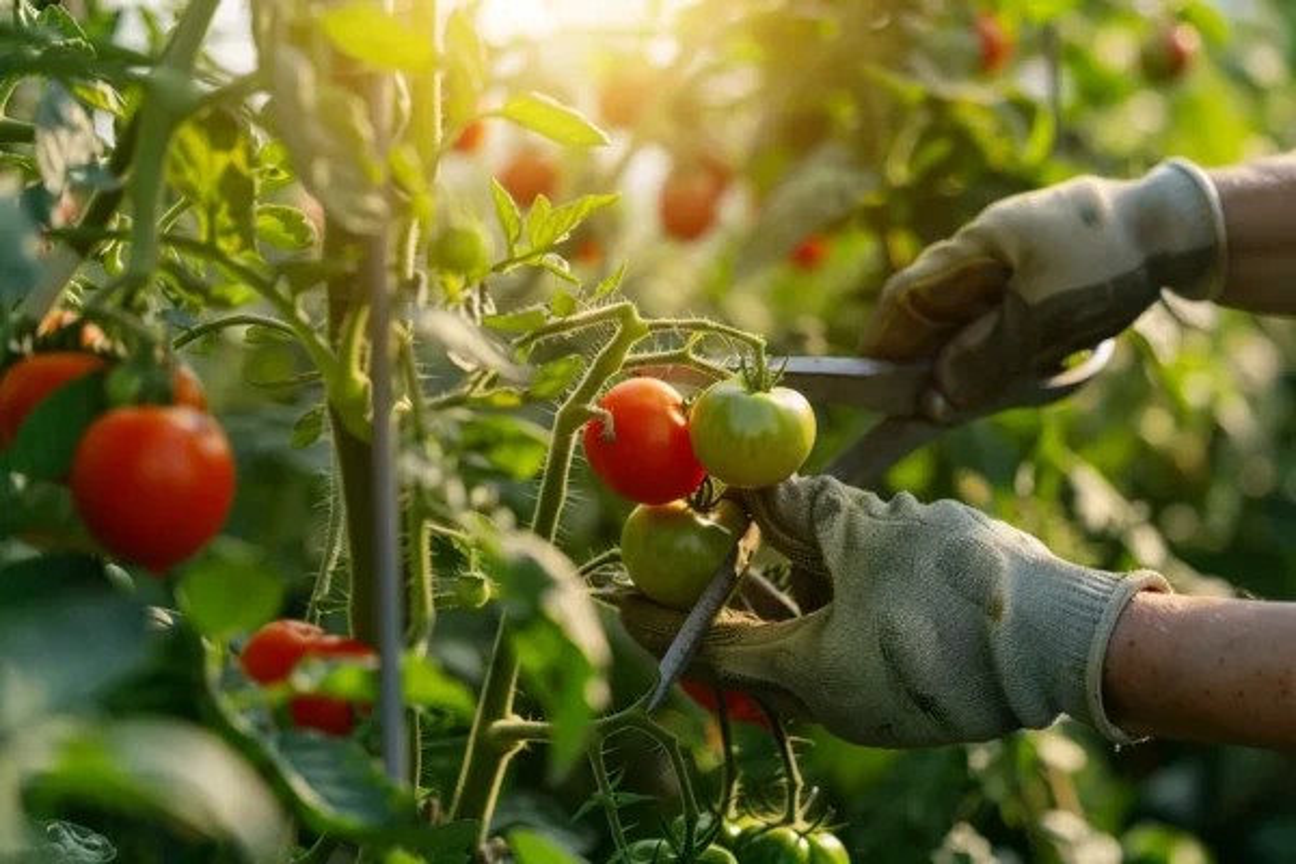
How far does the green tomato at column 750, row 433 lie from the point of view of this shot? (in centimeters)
112.2 centimeters
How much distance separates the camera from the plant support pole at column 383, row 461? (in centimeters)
91.9 centimeters
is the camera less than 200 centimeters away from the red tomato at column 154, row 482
yes
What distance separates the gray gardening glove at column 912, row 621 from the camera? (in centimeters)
120.1 centimeters
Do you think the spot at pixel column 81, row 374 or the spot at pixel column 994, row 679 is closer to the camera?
the spot at pixel column 81, row 374
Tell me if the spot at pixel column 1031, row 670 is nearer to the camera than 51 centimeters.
no
